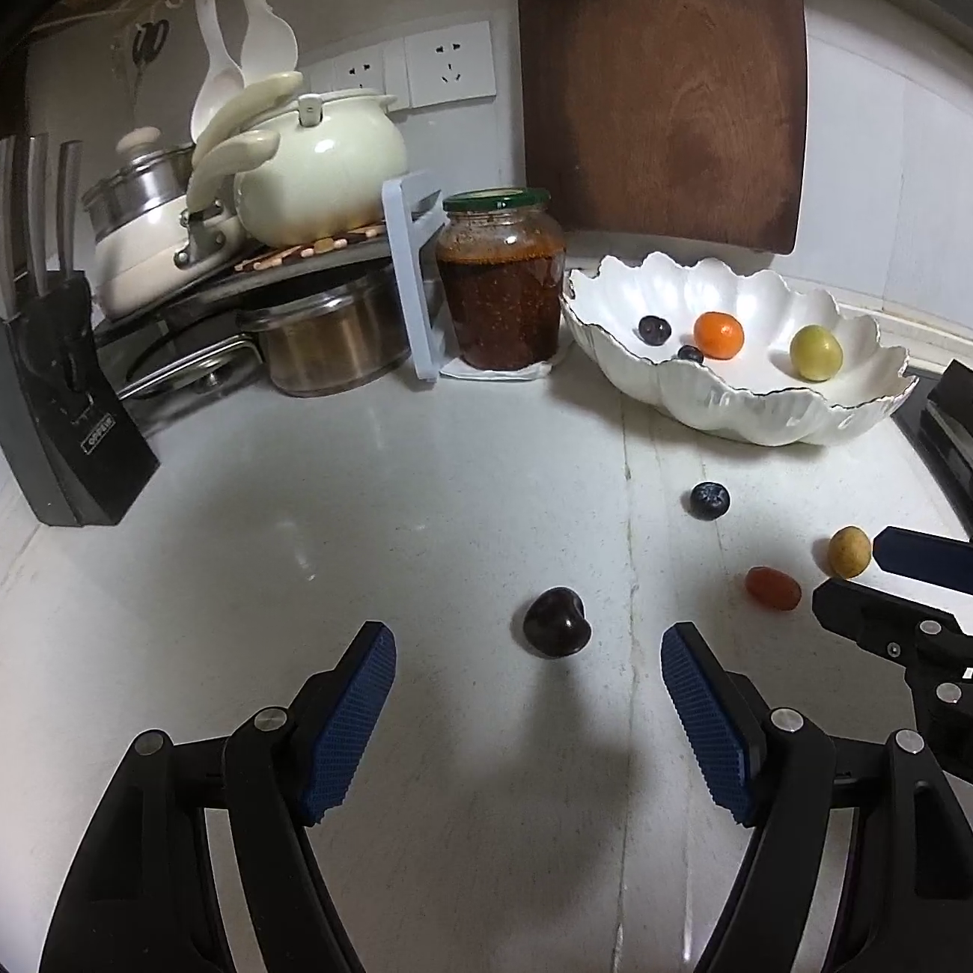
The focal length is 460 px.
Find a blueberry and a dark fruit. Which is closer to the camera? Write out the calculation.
Blueberry: at (709, 498), depth ≈ 23.3 cm
Dark fruit: at (555, 626), depth ≈ 17.8 cm
Compare the depths: 17.8 < 23.3
Answer: dark fruit
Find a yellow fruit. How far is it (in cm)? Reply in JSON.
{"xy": [851, 552], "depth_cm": 19.1}
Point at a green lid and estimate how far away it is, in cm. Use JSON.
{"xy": [485, 200], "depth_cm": 26.9}
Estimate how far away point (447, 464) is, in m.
0.287
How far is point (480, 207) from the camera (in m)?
0.272
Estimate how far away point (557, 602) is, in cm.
18.3
